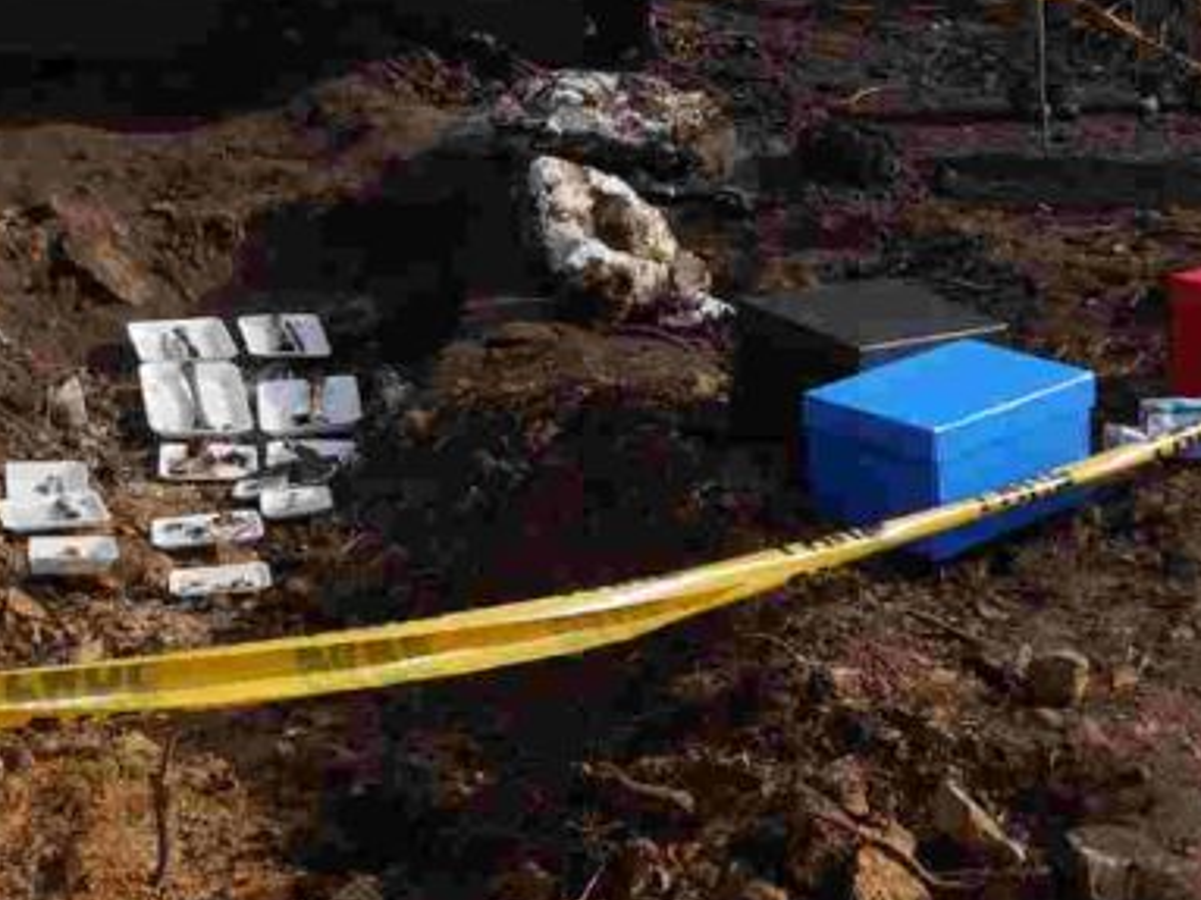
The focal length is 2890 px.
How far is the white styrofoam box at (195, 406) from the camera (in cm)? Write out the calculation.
Endpoints: (141, 401), (249, 401)
Real size: about 32.0 cm
Size in the image = 249 - 141 = 108 px
Depth = focal length * real size / size in the image = 2890 * 32.0 / 108 = 856.3 cm
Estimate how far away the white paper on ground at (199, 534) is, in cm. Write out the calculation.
Endpoints: (146, 534), (266, 528)
Real size: about 32.4 cm
Size in the image = sqrt((266 - 146)^2 + (534 - 528)^2) = 120 px
Depth = focal length * real size / size in the image = 2890 * 32.4 / 120 = 780.3 cm
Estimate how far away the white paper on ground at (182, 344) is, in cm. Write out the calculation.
Endpoints: (129, 344), (236, 339)
Real size: about 33.1 cm
Size in the image = sqrt((236 - 129)^2 + (344 - 339)^2) = 107 px
Depth = focal length * real size / size in the image = 2890 * 33.1 / 107 = 894.0 cm
